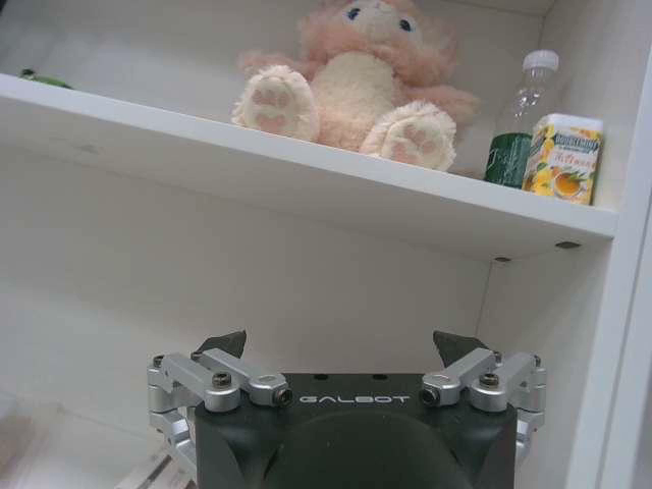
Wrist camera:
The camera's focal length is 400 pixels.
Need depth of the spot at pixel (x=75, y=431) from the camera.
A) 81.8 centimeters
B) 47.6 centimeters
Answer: B
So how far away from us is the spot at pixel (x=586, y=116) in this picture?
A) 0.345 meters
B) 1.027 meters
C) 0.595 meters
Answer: A
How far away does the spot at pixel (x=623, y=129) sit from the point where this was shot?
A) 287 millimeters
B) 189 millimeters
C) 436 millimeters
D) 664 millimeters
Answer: A
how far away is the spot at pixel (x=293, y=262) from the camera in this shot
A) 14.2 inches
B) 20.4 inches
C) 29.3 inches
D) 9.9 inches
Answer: B
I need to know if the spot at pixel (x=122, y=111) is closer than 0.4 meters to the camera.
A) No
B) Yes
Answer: B
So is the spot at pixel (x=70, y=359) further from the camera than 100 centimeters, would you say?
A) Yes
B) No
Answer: B
